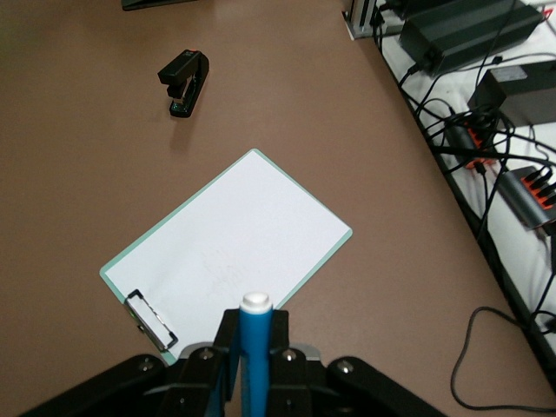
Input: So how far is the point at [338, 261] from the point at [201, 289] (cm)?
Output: About 19.8 centimetres
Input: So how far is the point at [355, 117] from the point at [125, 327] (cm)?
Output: About 49.8 centimetres
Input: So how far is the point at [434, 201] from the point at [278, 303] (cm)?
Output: About 29.3 centimetres
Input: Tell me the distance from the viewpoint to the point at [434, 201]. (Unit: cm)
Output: About 52.8 centimetres
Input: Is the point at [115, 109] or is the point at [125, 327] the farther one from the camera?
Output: The point at [115, 109]
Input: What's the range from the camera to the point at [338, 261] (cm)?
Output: About 48.5 centimetres
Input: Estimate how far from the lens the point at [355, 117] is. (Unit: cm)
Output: About 60.6 centimetres
